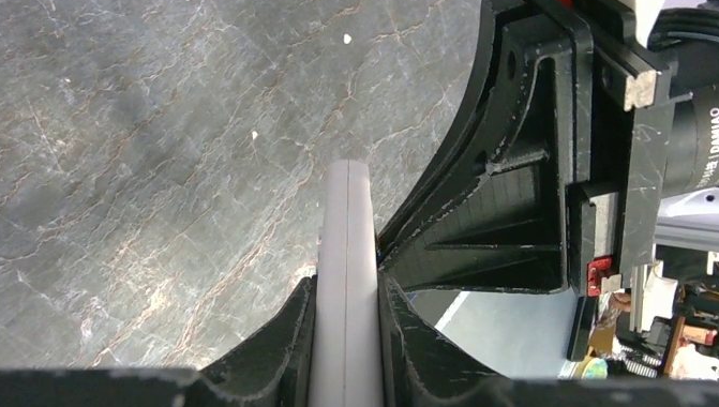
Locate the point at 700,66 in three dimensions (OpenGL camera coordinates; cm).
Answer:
(9.9, 4.0, -13.6)

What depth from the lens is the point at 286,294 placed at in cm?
29.1

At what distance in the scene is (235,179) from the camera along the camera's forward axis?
252 millimetres

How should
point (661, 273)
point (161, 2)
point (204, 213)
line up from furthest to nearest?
1. point (661, 273)
2. point (204, 213)
3. point (161, 2)

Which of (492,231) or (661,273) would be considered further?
(661,273)

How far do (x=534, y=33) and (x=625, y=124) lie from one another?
1.36 inches

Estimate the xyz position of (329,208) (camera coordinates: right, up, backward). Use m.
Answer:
(-0.010, -0.002, -0.153)

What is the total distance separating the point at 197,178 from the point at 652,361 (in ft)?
13.416

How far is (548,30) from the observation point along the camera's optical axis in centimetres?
12.5

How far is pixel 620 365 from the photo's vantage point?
338.7cm

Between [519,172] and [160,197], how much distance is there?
0.533ft

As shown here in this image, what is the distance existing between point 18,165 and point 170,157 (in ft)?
0.205

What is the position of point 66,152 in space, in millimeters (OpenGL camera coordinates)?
(-120, 21, -188)

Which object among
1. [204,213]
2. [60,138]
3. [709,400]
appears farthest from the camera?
[204,213]

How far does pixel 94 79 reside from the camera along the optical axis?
0.634 ft

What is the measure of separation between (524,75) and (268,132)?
0.171m

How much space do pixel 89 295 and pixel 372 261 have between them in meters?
0.144

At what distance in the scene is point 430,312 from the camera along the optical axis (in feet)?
1.401

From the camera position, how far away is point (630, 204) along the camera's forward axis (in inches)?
5.43

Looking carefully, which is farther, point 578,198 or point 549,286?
point 549,286

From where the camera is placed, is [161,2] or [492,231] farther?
[161,2]

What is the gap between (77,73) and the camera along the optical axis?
0.616 feet

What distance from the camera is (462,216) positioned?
17.0cm
